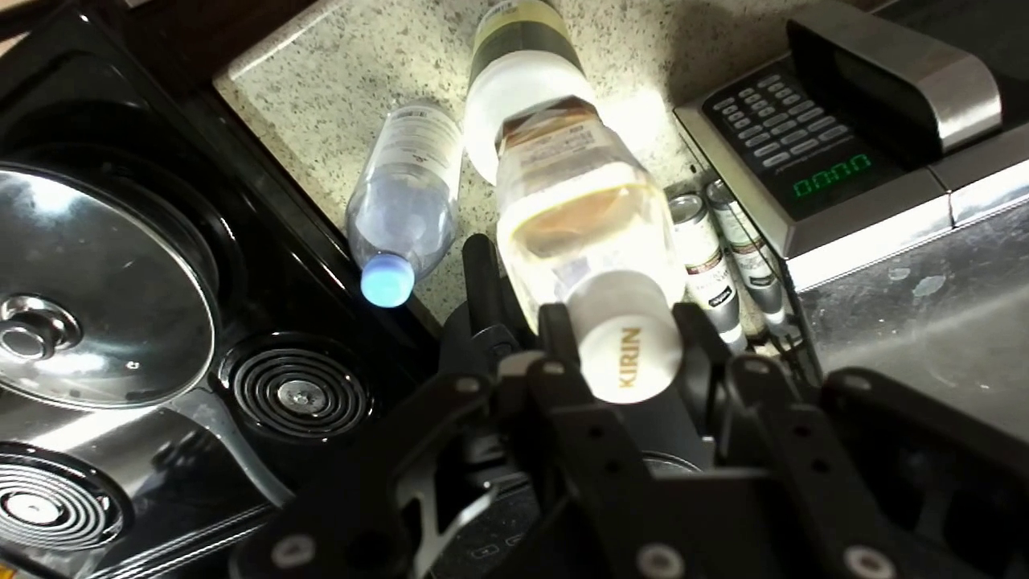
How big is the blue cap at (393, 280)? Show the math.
Actual span ≈ 3.2 cm
Edge pixels: (361, 280), (414, 280)
Apparent span = 414 − 361 = 53 px
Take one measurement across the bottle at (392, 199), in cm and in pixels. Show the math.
Actual span ≈ 7.5 cm
Edge pixels: (357, 184), (456, 226)
Apparent span = √((456 − 357)² + (226 − 184)²) = 108 px
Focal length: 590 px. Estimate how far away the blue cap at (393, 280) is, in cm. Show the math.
Depth = focal length × actual span ÷ apparent span = 590 × 3.2 ÷ 53 = 35.6 cm
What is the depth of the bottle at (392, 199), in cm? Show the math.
Depth = focal length × actual span ÷ apparent span = 590 × 7.5 ÷ 108 = 41.0 cm
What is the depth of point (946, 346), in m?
0.376
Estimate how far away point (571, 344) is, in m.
0.142
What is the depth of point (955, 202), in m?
0.316
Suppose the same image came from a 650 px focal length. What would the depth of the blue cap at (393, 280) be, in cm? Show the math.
Depth = focal length × actual span ÷ apparent span = 650 × 3.2 ÷ 53 = 39.2 cm
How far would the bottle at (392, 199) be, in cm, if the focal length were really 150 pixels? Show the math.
Depth = focal length × actual span ÷ apparent span = 150 × 7.5 ÷ 108 = 10.4 cm
